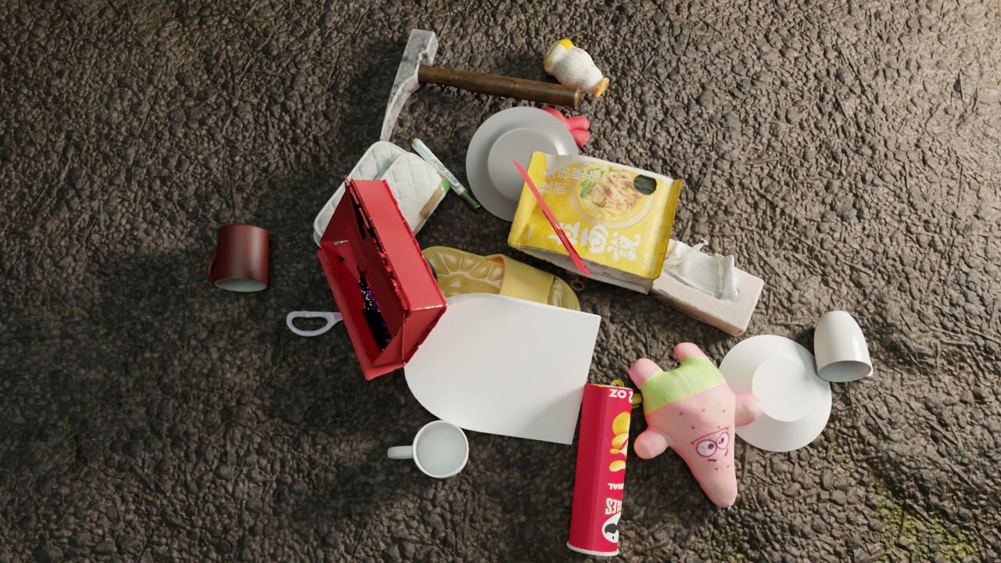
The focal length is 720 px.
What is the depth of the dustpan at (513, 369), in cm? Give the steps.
Opposite edges: (404, 366), (581, 402)
Real size across the line of sight ≈ 25.7 cm
Size in pixels = √((581 - 404)² + (402 - 366)²) = 181 px
Distance = focal length × real size / size in pixels = 720 × 25.7 / 181 = 102.2 cm
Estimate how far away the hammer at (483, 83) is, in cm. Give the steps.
Opposite edges: (380, 132), (580, 94)
Real size across the line of sight ≈ 32.3 cm
Size in pixels = √((580 - 380)² + (132 - 94)²) = 204 px
Distance = focal length × real size / size in pixels = 720 × 32.3 / 204 = 114.0 cm
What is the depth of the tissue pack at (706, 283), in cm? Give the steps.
Opposite edges: (664, 261), (758, 301)
Real size across the line of sight ≈ 15.4 cm
Size in pixels = √((758 - 664)² + (301 - 261)²) = 102 px
Distance = focal length × real size / size in pixels = 720 × 15.4 / 102 = 108.7 cm
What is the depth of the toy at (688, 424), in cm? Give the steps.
Opposite edges: (638, 359), (732, 504)
Real size across the line of sight ≈ 24.4 cm
Size in pixels = √((732 - 638)² + (504 - 359)²) = 173 px
Distance = focal length × real size / size in pixels = 720 × 24.4 / 173 = 101.5 cm
